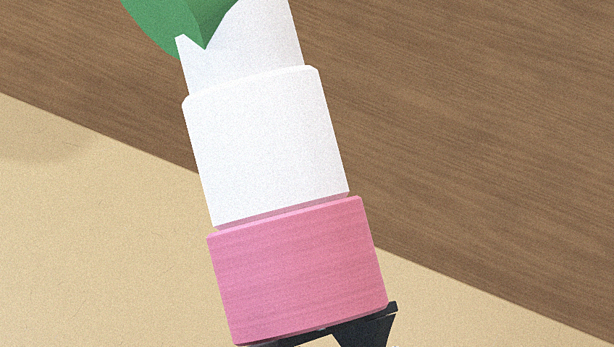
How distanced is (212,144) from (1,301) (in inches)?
17.94

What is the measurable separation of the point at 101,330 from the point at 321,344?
161 mm

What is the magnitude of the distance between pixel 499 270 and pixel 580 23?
355 mm

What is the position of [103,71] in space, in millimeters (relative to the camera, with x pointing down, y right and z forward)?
(-123, -243, 2101)

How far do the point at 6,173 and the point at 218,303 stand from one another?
0.642 ft

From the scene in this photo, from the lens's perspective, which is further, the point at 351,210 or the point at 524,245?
the point at 524,245

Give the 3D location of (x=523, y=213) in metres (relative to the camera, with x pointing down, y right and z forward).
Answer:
(0.046, 0.250, 2.027)

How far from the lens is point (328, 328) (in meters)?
0.900

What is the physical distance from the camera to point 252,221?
2.881 feet

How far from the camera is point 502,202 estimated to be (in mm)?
2033

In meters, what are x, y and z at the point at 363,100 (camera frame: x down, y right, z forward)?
(-0.087, 0.067, 2.092)

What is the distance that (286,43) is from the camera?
2.923 feet

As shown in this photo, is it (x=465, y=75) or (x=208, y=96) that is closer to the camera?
(x=208, y=96)

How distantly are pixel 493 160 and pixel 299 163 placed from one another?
3.950ft

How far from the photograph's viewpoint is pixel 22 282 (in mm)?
1296

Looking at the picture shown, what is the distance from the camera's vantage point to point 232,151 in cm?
87.6

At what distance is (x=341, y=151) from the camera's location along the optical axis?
6.754 feet

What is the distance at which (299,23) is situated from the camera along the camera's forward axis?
214.1 cm

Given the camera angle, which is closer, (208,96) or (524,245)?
(208,96)

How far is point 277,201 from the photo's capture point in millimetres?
872

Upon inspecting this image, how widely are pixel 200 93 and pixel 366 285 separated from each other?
12.8 centimetres
